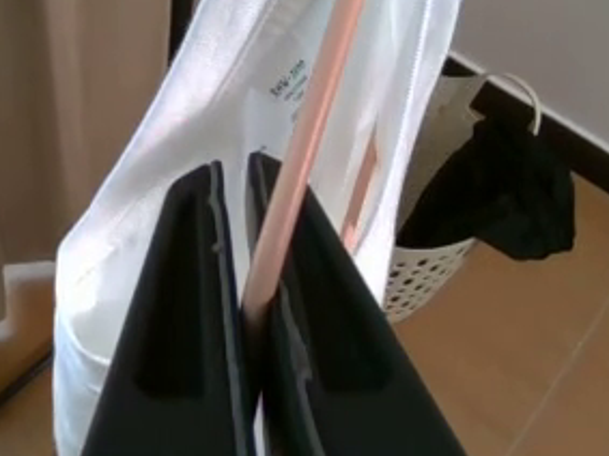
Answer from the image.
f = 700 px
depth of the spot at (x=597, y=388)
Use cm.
Its depth is about 137.8 centimeters.
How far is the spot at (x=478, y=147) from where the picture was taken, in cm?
123.1 centimeters from the camera.
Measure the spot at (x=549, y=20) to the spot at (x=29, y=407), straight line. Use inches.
Around 50.1 inches.
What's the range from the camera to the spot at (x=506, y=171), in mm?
Around 1169 millimeters.
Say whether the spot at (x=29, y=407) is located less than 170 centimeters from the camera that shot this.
yes
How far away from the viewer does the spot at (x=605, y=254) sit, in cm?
158.5 centimeters, roughly.
